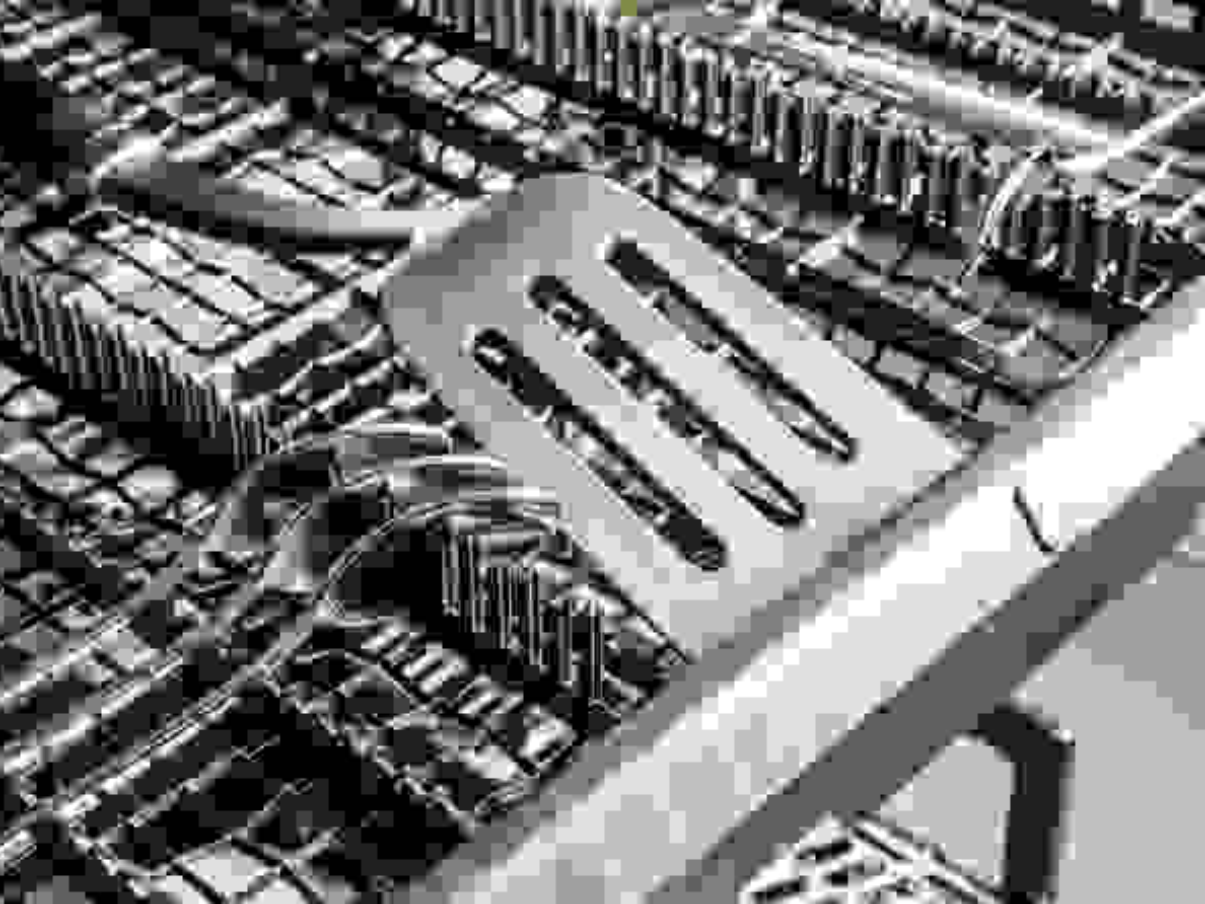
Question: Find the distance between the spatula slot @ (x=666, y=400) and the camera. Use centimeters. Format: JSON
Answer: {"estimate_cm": 60.2}

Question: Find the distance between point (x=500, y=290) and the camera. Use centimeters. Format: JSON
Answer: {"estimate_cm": 50.8}

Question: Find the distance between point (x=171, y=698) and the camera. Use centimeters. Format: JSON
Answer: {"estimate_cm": 53.9}

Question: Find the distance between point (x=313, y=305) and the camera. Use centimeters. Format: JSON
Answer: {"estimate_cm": 63.3}

